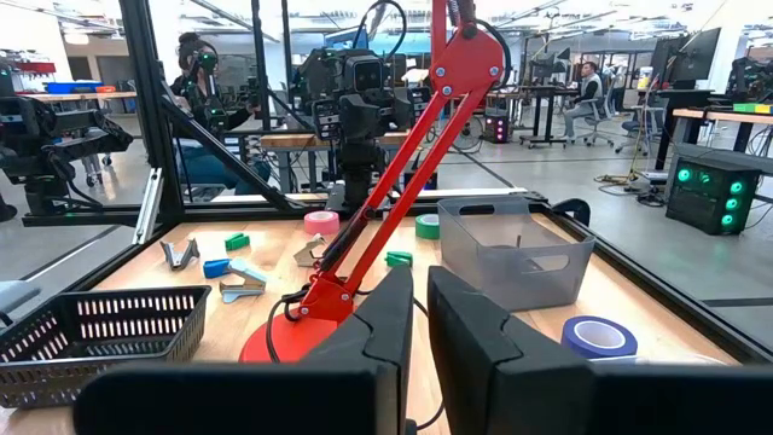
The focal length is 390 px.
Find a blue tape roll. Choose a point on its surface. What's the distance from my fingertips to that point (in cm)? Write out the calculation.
Where the fingertips would meet: pixel (423, 284), depth ≈ 10.9 cm
Blue tape roll: pixel (594, 336), depth ≈ 36.6 cm
Forward = object depth - fingertip depth = 36.6 - 10.9 = 25.7 cm
Right of the fingertips ≈ 18.7 cm
Down from the fingertips ≈ 9.3 cm
Total distance = √(forward² + right² + down²) = √(25.7² + 18.7² + 9.3²) = 33.1 cm
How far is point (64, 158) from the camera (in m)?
0.732
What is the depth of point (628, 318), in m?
0.428
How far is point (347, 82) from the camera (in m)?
0.630
